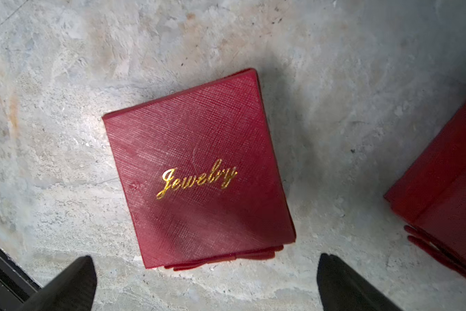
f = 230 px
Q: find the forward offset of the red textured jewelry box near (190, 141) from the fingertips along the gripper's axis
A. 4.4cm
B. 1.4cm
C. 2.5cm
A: A
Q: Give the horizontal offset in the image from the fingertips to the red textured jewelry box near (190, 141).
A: left 0.7cm
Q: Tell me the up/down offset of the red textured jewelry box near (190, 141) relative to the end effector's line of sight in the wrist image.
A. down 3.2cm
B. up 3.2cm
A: B
